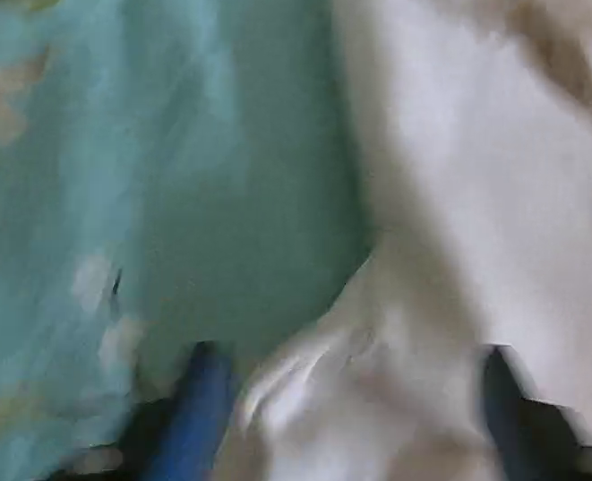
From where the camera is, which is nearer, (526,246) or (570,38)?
(526,246)

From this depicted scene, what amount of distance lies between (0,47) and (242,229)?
0.12 metres

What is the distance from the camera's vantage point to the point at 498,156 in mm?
230

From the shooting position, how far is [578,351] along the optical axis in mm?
201

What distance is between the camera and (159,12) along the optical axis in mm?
208

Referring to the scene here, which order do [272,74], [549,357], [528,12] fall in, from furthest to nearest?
[528,12]
[272,74]
[549,357]

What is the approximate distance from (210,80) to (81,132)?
55 millimetres

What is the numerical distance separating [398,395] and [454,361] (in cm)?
2.5

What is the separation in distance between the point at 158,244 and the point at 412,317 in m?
0.08

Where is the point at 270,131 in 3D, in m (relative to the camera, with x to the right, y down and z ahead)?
(-0.010, -0.041, 0.205)

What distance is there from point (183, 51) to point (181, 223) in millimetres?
74

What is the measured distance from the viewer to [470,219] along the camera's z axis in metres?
0.20

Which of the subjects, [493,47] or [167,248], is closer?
[167,248]

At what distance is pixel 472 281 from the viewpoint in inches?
7.39

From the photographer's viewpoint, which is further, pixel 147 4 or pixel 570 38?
pixel 570 38

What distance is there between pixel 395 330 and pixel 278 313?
0.04 m

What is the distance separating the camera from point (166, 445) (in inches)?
3.39

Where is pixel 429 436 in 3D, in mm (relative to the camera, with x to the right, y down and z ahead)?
(40, 62, 162)

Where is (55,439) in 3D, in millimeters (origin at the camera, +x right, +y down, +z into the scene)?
(-65, 53, 132)

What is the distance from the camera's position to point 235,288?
17.2 centimetres

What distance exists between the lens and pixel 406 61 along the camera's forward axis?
0.767 ft

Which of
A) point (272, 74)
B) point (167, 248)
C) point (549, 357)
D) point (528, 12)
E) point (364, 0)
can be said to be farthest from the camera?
point (528, 12)

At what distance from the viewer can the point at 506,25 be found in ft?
0.90
